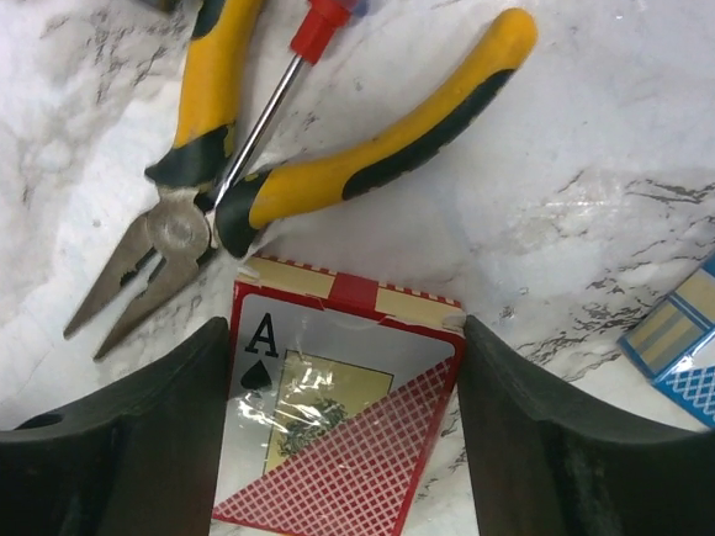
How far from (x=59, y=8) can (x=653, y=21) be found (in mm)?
152

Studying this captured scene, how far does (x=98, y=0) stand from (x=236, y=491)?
142mm

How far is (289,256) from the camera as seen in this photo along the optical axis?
0.484ft

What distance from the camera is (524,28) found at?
0.107 meters

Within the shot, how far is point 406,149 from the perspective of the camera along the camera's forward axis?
0.386 feet

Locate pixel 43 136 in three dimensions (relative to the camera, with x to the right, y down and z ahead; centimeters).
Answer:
(-9.1, -3.8, 14.1)

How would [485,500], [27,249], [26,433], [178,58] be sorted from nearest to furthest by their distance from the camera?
[26,433] → [485,500] → [178,58] → [27,249]

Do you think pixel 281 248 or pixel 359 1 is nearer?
pixel 359 1

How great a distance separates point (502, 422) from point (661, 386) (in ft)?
0.220

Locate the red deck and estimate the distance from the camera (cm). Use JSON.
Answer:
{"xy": [329, 447], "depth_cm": 14.0}

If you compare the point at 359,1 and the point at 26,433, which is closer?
the point at 26,433

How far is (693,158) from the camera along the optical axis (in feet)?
0.414

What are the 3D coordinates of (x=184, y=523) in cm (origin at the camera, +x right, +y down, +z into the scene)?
(-3.4, 5.0, 9.5)

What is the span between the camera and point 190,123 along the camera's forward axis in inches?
4.81

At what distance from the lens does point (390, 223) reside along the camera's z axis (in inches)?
5.54

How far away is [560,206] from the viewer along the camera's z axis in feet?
0.441

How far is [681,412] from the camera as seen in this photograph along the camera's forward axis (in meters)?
0.155

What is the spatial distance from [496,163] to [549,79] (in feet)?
0.081
